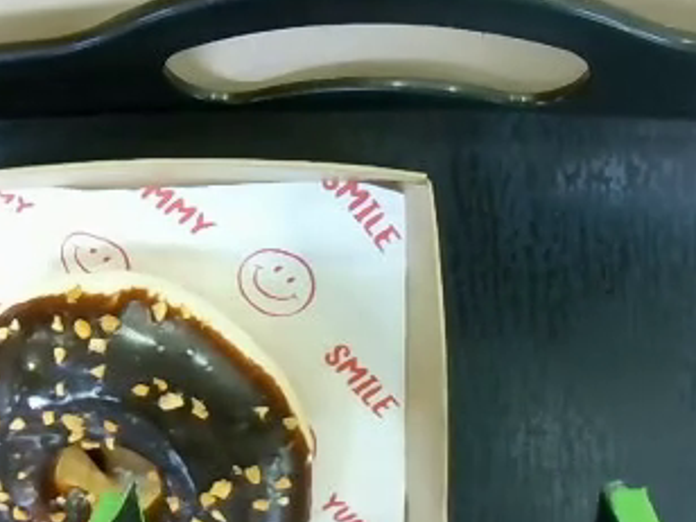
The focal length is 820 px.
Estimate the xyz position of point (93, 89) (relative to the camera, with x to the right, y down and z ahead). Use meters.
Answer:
(-0.054, -0.037, 0.167)

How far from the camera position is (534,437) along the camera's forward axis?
20.0 centimetres

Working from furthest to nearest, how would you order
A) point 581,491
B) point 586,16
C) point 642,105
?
point 581,491 > point 642,105 > point 586,16

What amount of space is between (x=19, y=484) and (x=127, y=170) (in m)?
0.08

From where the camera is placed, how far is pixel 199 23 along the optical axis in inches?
5.64

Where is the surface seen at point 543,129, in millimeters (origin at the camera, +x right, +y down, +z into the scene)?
(42, -28, 172)

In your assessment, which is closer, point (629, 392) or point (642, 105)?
point (642, 105)

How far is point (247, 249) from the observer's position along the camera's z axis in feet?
0.56

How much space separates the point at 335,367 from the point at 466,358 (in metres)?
0.03

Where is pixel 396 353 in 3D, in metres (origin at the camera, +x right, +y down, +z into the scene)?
(0.011, 0.020, 0.179)

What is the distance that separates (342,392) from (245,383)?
0.02 metres

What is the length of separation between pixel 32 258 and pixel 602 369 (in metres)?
0.13

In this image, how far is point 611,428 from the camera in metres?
0.20

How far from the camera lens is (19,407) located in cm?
16.7

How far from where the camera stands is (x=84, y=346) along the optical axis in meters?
0.16

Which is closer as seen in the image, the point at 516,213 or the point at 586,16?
the point at 586,16

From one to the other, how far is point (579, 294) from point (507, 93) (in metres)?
0.05

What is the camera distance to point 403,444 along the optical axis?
0.19 meters

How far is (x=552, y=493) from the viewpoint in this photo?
0.21 m

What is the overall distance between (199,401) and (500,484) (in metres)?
0.09

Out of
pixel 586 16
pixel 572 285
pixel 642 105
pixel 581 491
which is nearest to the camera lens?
pixel 586 16

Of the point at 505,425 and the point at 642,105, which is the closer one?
the point at 642,105

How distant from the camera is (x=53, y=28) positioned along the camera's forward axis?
179 mm
